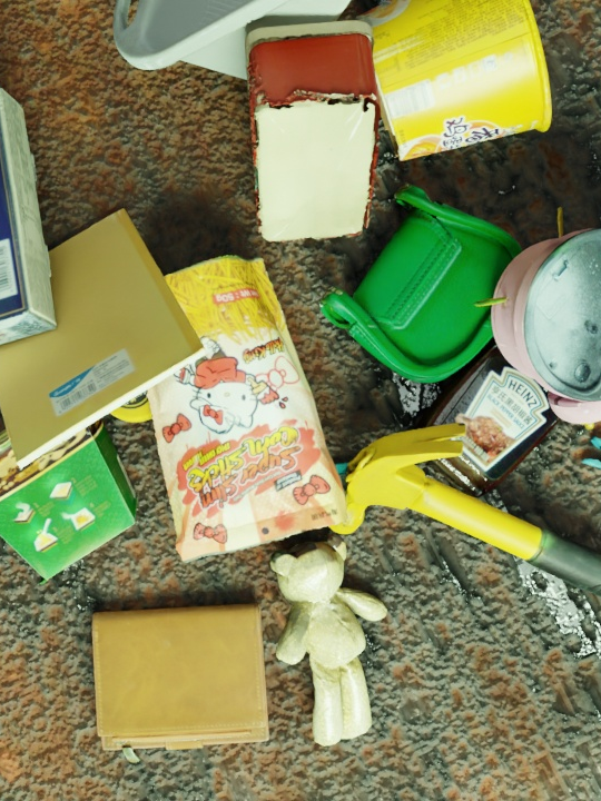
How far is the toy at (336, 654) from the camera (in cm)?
76.9
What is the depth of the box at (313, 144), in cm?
71.4
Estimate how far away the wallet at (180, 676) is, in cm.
78.1
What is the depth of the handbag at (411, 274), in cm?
76.4
